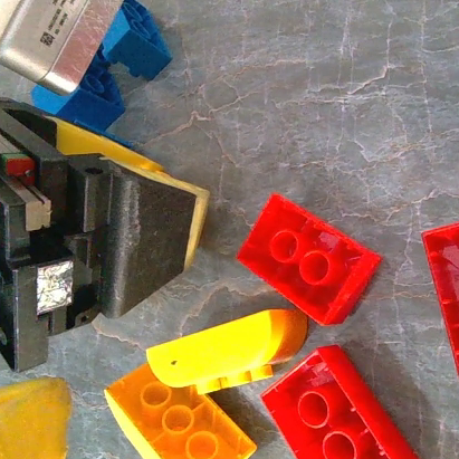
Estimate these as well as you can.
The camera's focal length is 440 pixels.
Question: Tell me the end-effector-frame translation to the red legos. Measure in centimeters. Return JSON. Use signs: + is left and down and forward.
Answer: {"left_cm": -1.9, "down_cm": 5.5, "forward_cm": 3.6}

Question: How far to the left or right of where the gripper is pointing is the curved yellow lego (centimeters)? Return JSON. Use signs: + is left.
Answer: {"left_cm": 2.3}

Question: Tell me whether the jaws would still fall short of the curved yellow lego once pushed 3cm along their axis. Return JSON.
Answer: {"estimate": true}

